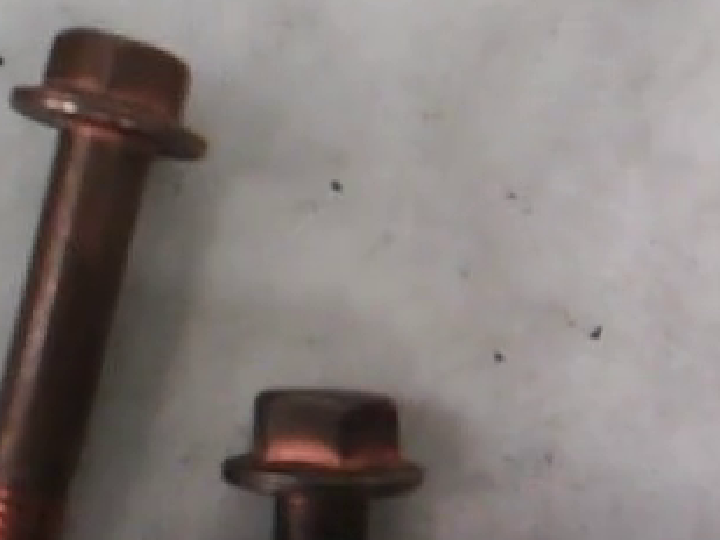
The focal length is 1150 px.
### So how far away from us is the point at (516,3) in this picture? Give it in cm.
~13.1 centimeters.

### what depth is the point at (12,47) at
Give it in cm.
~13.0 centimeters.

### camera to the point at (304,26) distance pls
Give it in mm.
~131 millimeters.

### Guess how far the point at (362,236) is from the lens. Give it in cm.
~12.8 centimeters.

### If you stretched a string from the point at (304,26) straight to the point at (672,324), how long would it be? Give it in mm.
~53 millimeters.

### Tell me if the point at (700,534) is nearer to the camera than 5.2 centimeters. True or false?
False.

